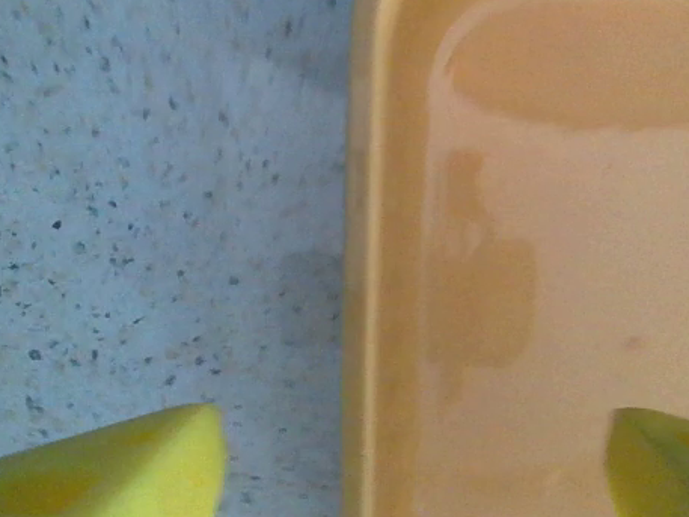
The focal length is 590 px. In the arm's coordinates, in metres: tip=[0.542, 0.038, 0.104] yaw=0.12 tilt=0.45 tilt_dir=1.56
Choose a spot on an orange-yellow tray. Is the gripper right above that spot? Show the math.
Orange-yellow tray: pixel (618, 145)
Going straight down, the gripper lands at: (398, 330)
Error right in the image: about 0.063 m
Error up in the image: about 0.054 m
Image right, in the arm's axes = (cos(yaw), sin(yaw)) = (cos(0.12), sin(0.12)) = (0.993, 0.120)
Image up, in the arm's axes = (-sin(yaw), cos(yaw)) = (-0.120, 0.993)
Move = error right * image right + error up * image up = 0.063 * (0.993, 0.120) + 0.054 * (-0.120, 0.993) = (0.056, 0.061) m
Goal = tip + move = (0.542, 0.038) + (0.056, 0.061) = (0.598, 0.099) m
Length of the move = sqrt(0.056^2 + 0.061^2) = 0.083 m
Lined up (within 0.02 m)? 0.083 >= 0.02, so no
